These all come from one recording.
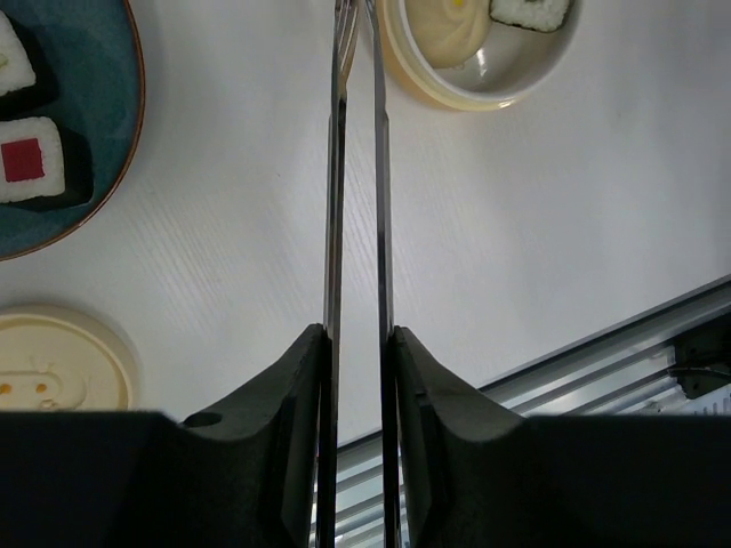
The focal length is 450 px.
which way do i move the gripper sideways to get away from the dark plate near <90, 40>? right
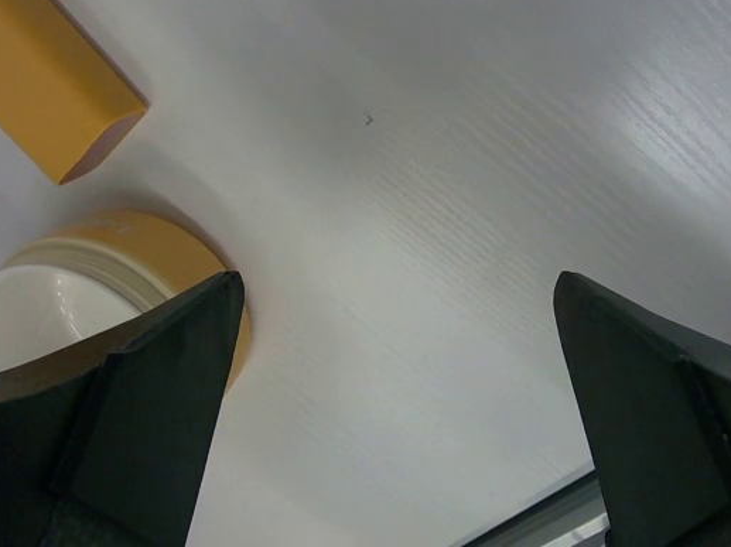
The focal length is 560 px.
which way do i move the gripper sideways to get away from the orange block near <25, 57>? right
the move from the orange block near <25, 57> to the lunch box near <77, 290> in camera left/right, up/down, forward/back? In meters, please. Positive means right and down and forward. [+0.004, +0.097, +0.029]
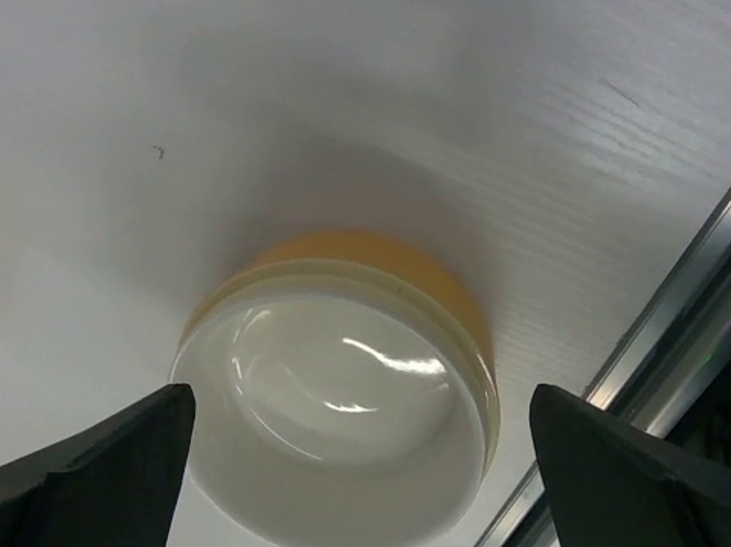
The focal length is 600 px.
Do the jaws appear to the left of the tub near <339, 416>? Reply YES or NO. NO.
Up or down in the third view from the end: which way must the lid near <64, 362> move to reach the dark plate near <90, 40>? up
